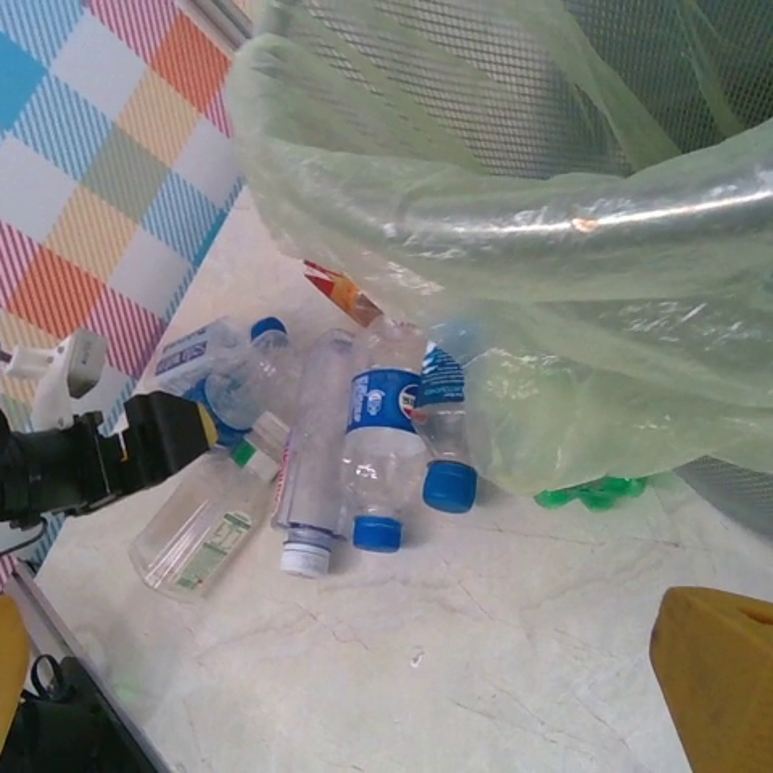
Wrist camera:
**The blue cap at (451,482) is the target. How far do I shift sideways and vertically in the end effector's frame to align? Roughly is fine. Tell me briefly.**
Go 7 centimeters right and 14 centimeters down.

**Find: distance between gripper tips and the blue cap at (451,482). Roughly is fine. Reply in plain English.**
Distance from the fingertips to the blue cap at (451,482): 28 centimeters.

